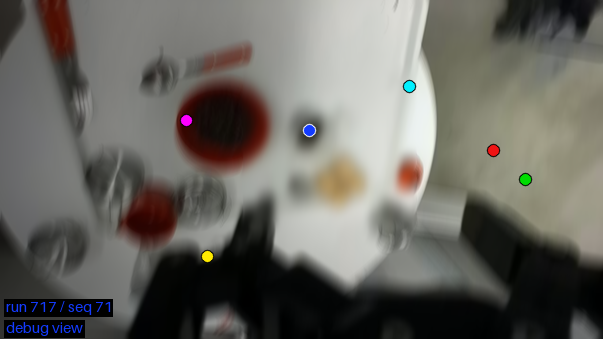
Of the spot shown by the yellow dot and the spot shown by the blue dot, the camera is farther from the spot shown by the blue dot.
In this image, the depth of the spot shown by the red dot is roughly 1.849 metres.
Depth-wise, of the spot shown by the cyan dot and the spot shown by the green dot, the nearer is the spot shown by the cyan dot.
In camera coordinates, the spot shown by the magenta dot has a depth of 0.626 metres.
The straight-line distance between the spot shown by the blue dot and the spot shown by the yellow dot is 0.612 metres.
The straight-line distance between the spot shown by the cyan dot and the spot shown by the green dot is 1.706 metres.
